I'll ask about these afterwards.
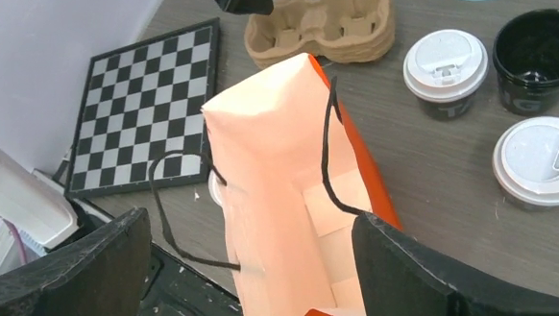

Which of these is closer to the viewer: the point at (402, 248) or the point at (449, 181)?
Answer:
the point at (402, 248)
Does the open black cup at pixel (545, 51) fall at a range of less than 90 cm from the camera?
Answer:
yep
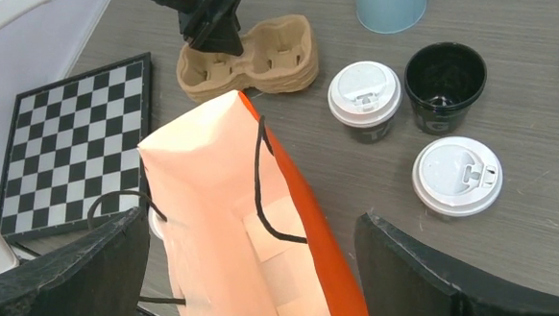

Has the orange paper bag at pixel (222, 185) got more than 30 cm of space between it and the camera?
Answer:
yep
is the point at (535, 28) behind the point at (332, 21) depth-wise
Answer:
nope
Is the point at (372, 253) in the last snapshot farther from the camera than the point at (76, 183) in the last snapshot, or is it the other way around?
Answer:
the point at (76, 183) in the last snapshot
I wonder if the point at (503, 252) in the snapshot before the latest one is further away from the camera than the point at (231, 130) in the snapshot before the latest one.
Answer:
yep
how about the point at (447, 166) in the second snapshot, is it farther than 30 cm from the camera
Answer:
yep
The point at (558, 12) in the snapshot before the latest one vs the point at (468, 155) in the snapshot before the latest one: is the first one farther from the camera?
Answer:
nope
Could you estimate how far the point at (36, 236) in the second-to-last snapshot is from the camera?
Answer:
51.5 cm
